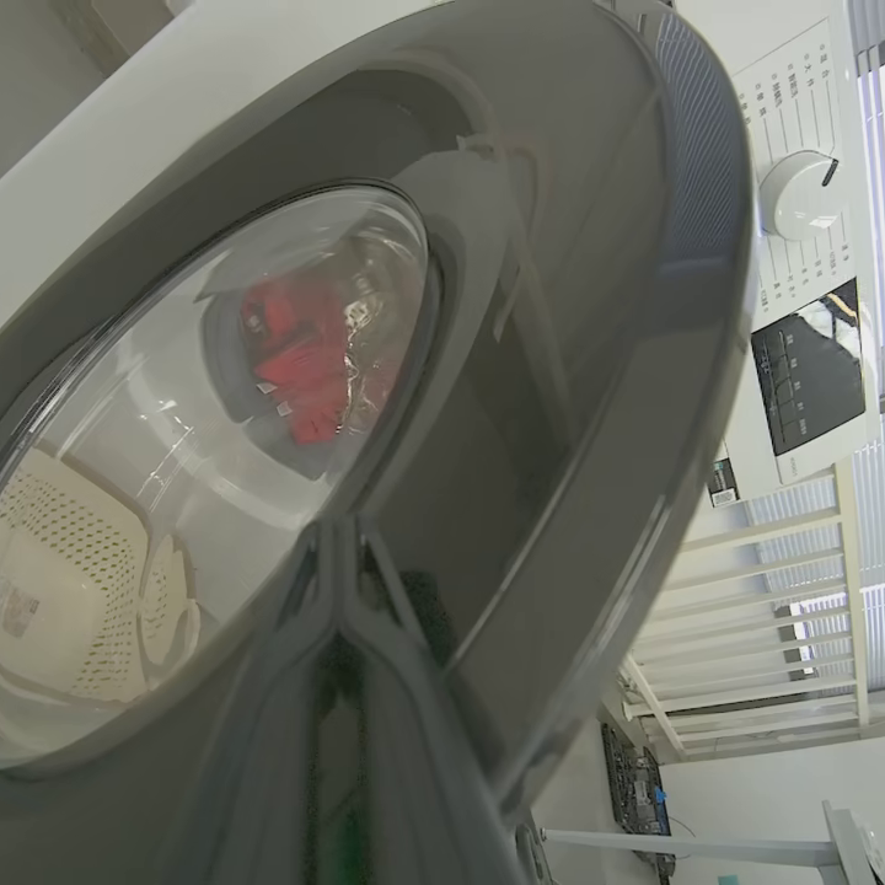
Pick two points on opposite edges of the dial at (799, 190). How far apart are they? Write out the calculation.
Real size ~ 5.4 cm
Edges: (796, 153), (803, 240)
Size in pixels = sqrt((803 - 796)**2 + (240 - 153)**2) = 87 px
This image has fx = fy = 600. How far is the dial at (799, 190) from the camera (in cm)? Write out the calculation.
Distance = focal length * real size / size in pixels = 600 * 5.4 / 87 = 37.2 cm
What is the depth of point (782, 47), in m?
0.310
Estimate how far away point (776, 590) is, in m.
1.595
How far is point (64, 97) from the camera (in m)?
0.875
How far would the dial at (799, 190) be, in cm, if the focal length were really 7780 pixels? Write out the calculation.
Distance = focal length * real size / size in pixels = 7780 * 5.4 / 87 = 482.9 cm
